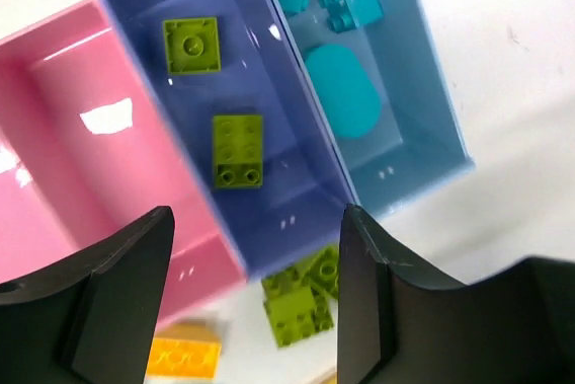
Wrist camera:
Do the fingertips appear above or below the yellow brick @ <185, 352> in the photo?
Above
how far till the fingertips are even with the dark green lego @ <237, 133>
Approx. 10.2 centimeters
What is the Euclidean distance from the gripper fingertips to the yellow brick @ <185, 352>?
Approx. 18.6 centimeters
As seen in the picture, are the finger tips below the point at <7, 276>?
No
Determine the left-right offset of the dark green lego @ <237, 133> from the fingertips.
0.6 centimeters left
